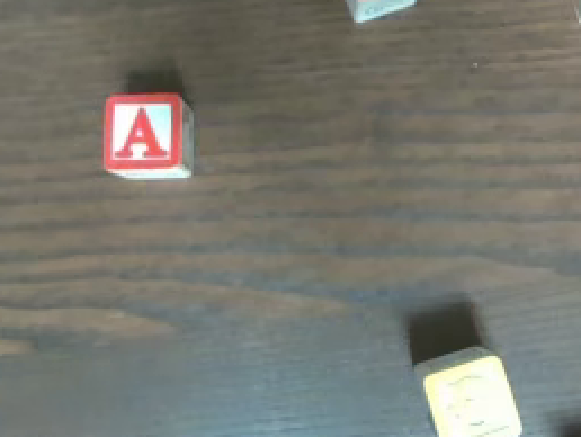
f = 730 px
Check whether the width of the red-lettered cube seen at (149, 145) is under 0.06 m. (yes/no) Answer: Yes
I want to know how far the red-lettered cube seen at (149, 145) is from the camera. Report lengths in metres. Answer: About 0.286 m.
